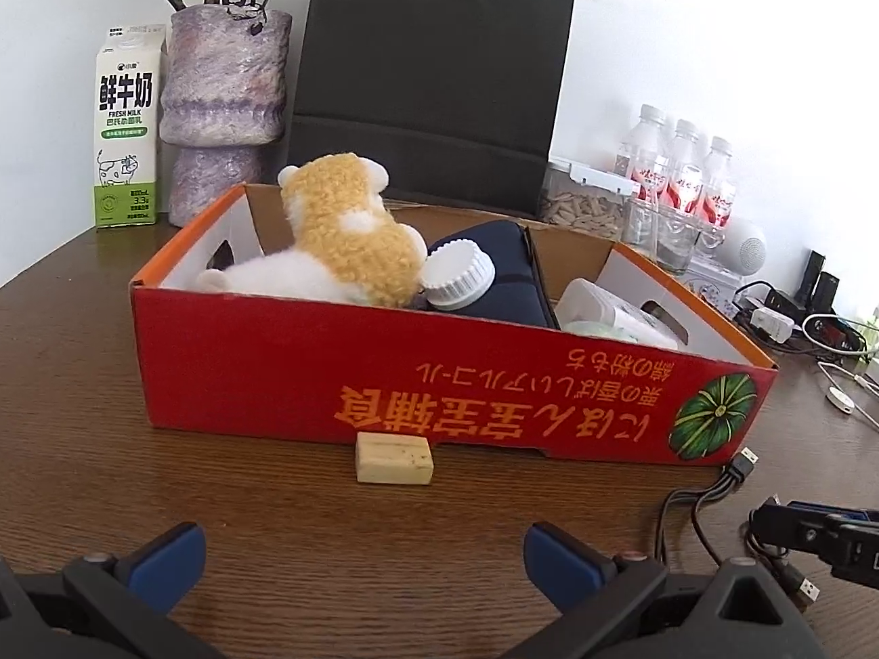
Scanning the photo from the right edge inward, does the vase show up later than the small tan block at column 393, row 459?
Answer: Yes.
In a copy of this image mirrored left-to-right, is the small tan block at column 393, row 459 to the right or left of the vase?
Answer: Left.
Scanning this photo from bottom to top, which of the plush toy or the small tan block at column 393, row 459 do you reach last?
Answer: The plush toy.
